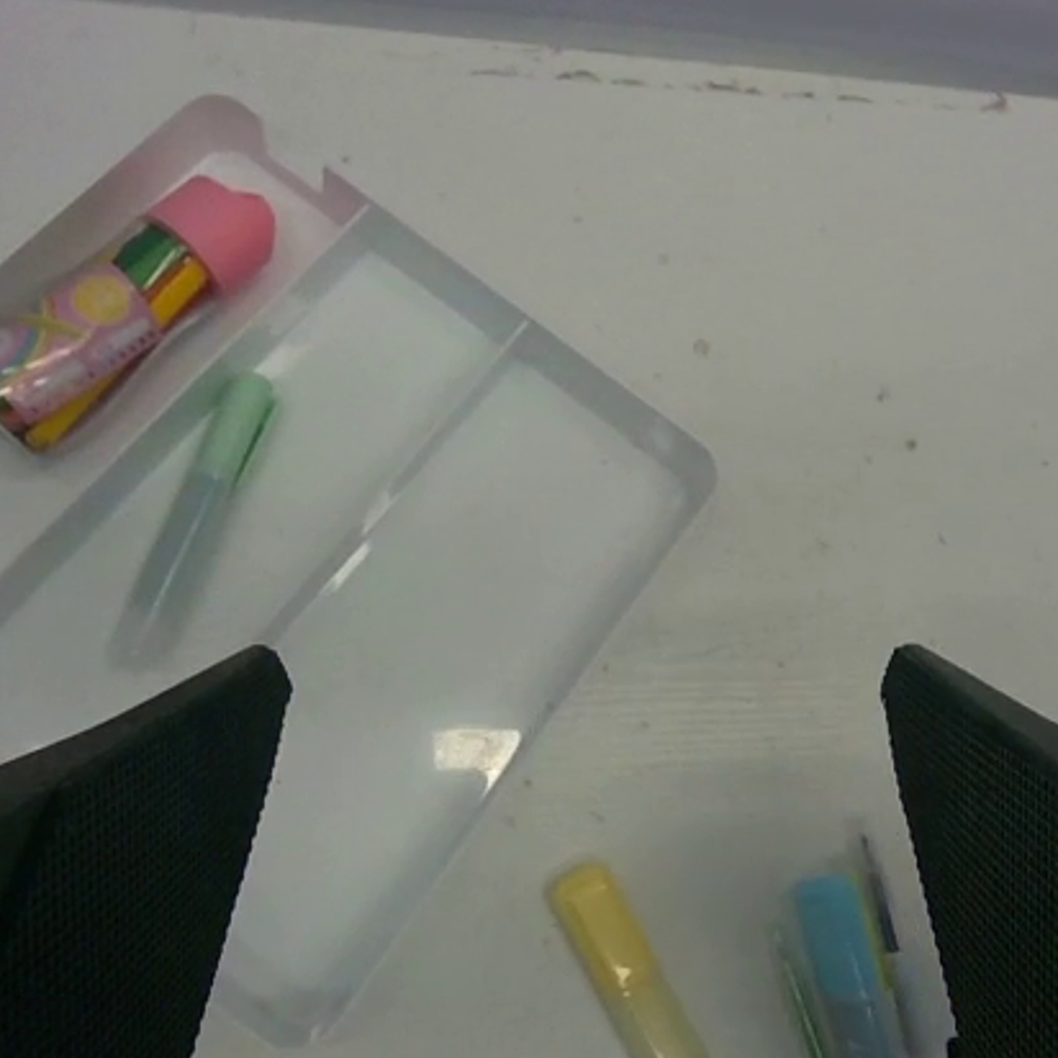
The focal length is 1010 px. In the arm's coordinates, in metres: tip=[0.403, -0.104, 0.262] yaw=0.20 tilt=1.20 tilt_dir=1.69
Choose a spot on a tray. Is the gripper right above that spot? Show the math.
Tray: pixel (650, 440)
Spot straight below the gripper: (459, 838)
Offset right in the picture ≈ 0.071 m
Offset up in the picture ≈ 0.163 m
Picture right, in the arm's axes = (cos(yaw), sin(yaw)) = (cos(0.20), sin(0.20)) = (0.980, 0.199)
Picture up, in the arm's axes = (-sin(yaw), cos(yaw)) = (-0.199, 0.980)
Move = offset right * picture right + offset up * picture up = 0.071 * (0.980, 0.199) + 0.163 * (-0.199, 0.980) = (0.037, 0.174) m
Goal = tip + move = (0.403, -0.104) + (0.037, 0.174) = (0.440, 0.070) m
Length of the move = sqrt(0.037^2 + 0.174^2) = 0.178 m
Lined up (within 0.02 m)? 0.178 >= 0.02, so no
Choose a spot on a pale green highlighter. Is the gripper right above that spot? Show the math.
Pale green highlighter: pixel (201, 507)
Spot straight below the gripper: (459, 838)
Offset right in the picture ≈ -0.104 m
Offset up in the picture ≈ 0.119 m
Picture right, in the arm's axes = (cos(yaw), sin(yaw)) = (cos(0.20), sin(0.20)) = (0.980, 0.199)
Picture up, in the arm's axes = (-sin(yaw), cos(yaw)) = (-0.199, 0.980)
Move = offset right * picture right + offset up * picture up = -0.104 * (0.980, 0.199) + 0.119 * (-0.199, 0.980) = (-0.126, 0.096) m
Goal = tip + move = (0.403, -0.104) + (-0.126, 0.096) = (0.277, -0.008) m
Length of the move = sqrt((-0.126)^2 + 0.096^2) = 0.158 m
Lined up (within 0.02 m)? 0.158 >= 0.02, so no
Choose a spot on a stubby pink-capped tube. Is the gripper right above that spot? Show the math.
Stubby pink-capped tube: pixel (111, 314)
Spot straight below the gripper: (459, 838)
Offset right in the picture ≈ -0.139 m
Offset up in the picture ≈ 0.178 m
Picture right, in the arm's axes = (cos(yaw), sin(yaw)) = (cos(0.20), sin(0.20)) = (0.980, 0.199)
Picture up, in the arm's axes = (-sin(yaw), cos(yaw)) = (-0.199, 0.980)
Move = offset right * picture right + offset up * picture up = -0.139 * (0.980, 0.199) + 0.178 * (-0.199, 0.980) = (-0.172, 0.147) m
Goal = tip + move = (0.403, -0.104) + (-0.172, 0.147) = (0.231, 0.043) m
Length of the move = sqrt((-0.172)^2 + 0.147^2) = 0.226 m
Lined up (within 0.02 m)? 0.226 >= 0.02, so no
